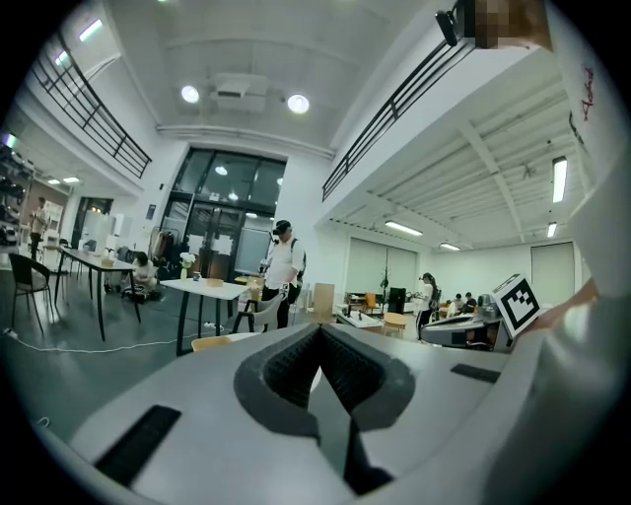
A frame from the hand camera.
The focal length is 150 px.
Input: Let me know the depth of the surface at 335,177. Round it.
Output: 3.7 m
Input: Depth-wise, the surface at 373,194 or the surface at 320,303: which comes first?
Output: The surface at 373,194
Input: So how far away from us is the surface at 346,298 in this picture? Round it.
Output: 4.4 m
